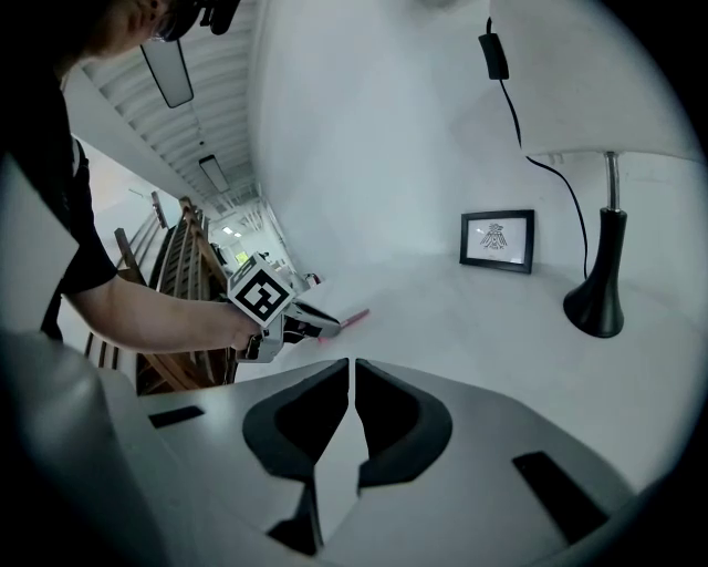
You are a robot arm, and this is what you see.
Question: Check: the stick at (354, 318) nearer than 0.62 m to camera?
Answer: yes

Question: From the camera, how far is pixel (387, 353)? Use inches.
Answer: 9.0 in

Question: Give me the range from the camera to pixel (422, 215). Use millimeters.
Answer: 421 mm

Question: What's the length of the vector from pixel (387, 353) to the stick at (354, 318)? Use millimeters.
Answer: 118 mm

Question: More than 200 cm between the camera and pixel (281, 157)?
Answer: no

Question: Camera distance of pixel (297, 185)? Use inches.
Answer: 43.3 in

